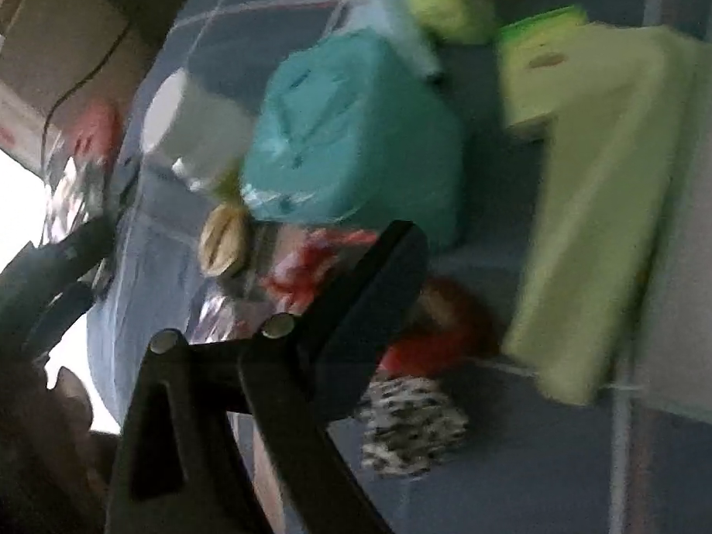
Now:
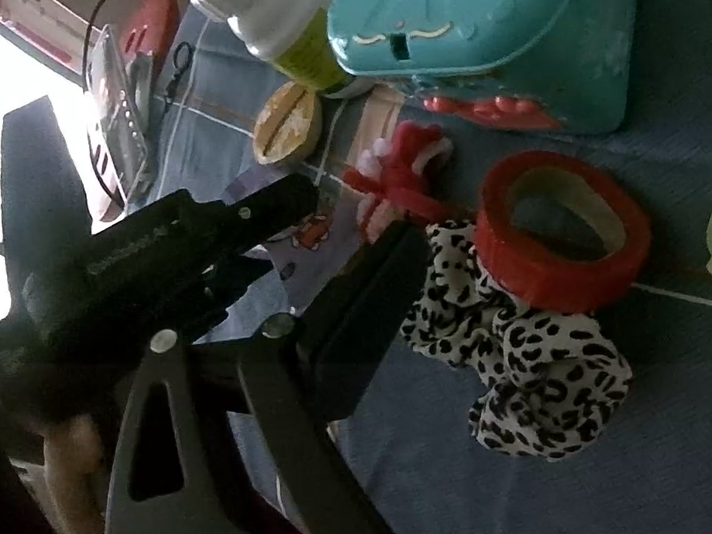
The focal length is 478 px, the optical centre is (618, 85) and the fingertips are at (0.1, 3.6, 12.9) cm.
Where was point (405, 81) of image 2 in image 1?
[295, 223]
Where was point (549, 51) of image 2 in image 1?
[380, 205]
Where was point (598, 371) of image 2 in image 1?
[443, 418]
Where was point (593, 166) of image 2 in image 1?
[436, 273]
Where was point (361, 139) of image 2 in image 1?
[278, 254]
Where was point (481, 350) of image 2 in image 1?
[367, 405]
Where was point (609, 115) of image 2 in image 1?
[440, 237]
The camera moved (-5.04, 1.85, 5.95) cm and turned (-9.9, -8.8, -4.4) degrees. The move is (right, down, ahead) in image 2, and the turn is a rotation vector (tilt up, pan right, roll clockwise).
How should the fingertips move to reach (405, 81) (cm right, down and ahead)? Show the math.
Match in image 1: (295, 223)
Lens distortion: too large to triangulate
Estimated depth ≈ 12.6 cm
Right of the camera ≈ -6.1 cm
Down from the camera ≈ -0.1 cm
Offset = (right, down, depth) − fingertips = (-6.1, -0.1, 12.6) − (0.1, 3.6, 12.9) = (-6.2, -3.7, -0.3) cm
Is that point where the fingertips would close? no
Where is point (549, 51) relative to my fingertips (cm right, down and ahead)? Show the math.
Match in image 1: (380, 205)
Lens distortion: too large to triangulate
Estimated depth ≈ 11.4 cm
Right of the camera = (x − centre x) × depth ÷ focal length = (549 − 618) × 11.4 ÷ 478 = -1.6 cm
Down from the camera = (y − centre y) × depth ÷ focal length = (51 − 85) × 11.4 ÷ 478 = -0.8 cm
Offset = (right, down, depth) − fingertips = (-1.6, -0.8, 11.4) − (0.1, 3.6, 12.9) = (-1.7, -4.4, -1.5) cm
Is that point where the fingertips would close? no
